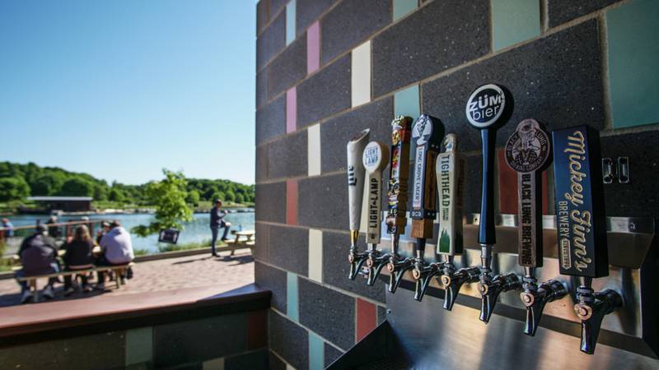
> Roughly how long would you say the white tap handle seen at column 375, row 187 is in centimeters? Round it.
28
